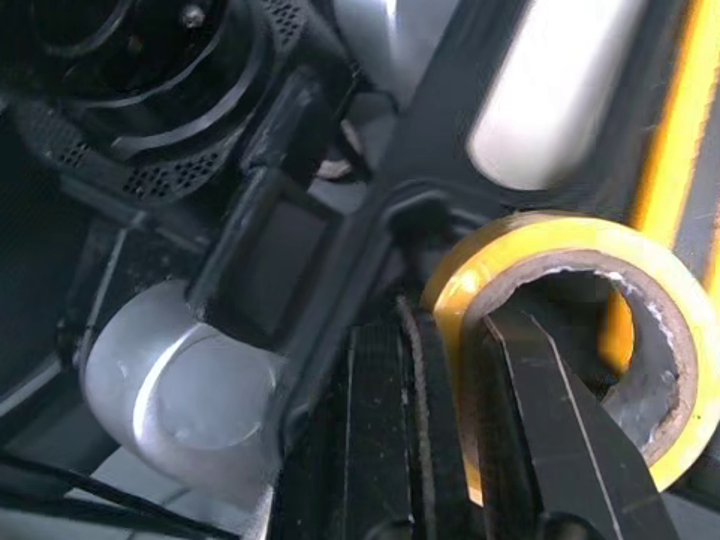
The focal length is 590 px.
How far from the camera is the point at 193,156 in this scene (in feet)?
0.71

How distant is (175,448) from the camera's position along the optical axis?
0.26m

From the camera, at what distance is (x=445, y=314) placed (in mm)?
89

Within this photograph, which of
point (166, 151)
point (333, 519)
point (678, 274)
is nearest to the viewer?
point (333, 519)

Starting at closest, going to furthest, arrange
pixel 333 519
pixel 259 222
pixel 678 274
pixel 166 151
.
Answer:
pixel 333 519, pixel 678 274, pixel 259 222, pixel 166 151

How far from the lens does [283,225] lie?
122 mm

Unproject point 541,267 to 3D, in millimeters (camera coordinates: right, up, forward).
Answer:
(27, 0, 87)

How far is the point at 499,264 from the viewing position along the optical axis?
0.09 meters

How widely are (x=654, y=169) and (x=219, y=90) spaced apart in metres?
0.15

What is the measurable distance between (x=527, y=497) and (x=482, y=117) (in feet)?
0.34

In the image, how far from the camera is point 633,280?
0.287 ft

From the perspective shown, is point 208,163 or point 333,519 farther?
point 208,163

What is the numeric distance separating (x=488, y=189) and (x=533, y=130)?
2.4 centimetres

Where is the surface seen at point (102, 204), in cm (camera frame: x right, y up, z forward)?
(-9.7, 2.5, 22.6)

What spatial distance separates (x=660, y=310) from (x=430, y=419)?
0.05 metres

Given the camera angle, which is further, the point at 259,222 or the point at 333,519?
the point at 259,222

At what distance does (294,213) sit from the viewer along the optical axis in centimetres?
12.3

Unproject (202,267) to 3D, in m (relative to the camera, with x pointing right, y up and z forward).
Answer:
(-0.030, 0.001, 0.113)

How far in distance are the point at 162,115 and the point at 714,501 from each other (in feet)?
0.64

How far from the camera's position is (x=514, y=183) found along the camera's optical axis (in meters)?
0.14

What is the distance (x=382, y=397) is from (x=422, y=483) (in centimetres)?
1.2

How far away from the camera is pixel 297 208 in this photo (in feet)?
0.40

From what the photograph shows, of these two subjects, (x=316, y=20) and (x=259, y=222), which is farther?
(x=316, y=20)
